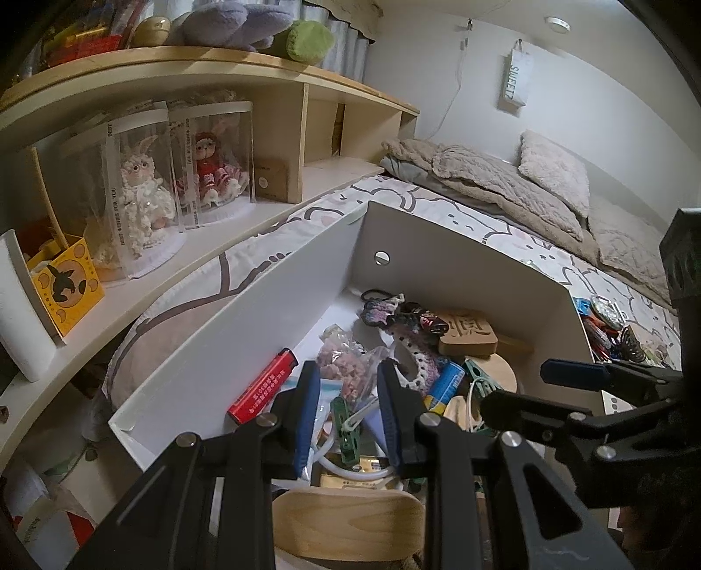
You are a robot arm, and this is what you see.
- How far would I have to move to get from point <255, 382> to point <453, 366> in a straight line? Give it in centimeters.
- 17 cm
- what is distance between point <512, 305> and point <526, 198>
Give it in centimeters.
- 79 cm
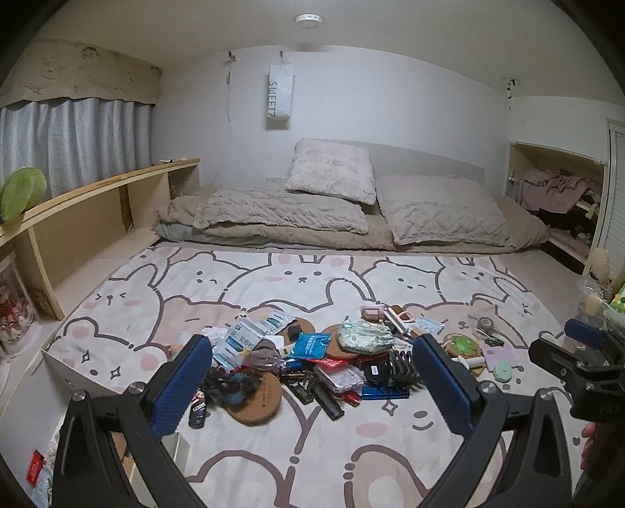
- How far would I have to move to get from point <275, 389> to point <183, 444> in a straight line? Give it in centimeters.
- 17 cm
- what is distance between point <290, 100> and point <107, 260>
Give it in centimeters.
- 104 cm
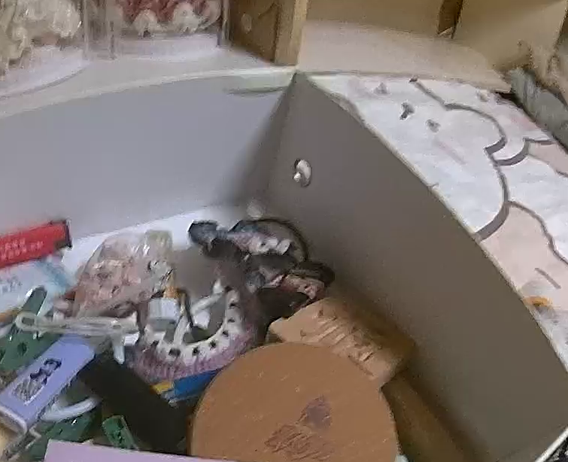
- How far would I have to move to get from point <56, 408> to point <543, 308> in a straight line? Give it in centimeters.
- 35 cm
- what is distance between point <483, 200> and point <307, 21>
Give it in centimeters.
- 45 cm
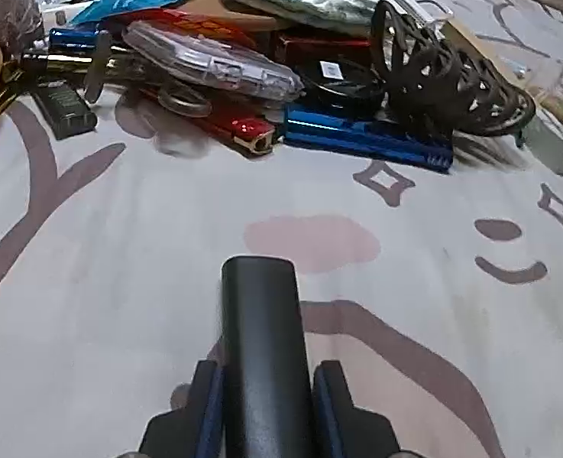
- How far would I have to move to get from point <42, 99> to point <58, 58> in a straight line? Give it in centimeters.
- 3 cm
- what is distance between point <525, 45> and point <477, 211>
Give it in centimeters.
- 37 cm
